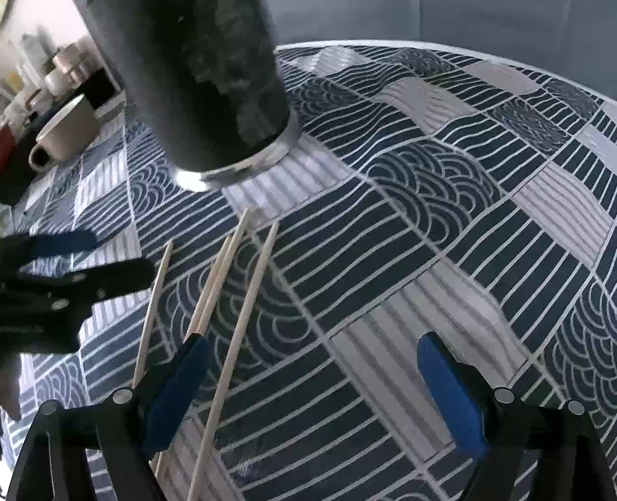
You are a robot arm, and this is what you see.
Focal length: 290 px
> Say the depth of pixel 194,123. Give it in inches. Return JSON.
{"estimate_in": 6.2}
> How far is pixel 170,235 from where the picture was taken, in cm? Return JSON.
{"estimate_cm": 18.1}
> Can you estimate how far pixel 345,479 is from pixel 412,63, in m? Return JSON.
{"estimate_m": 0.367}
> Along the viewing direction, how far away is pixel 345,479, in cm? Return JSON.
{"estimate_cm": 9.2}
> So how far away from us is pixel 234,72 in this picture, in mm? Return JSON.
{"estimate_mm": 141}
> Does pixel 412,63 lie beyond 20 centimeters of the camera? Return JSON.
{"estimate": true}
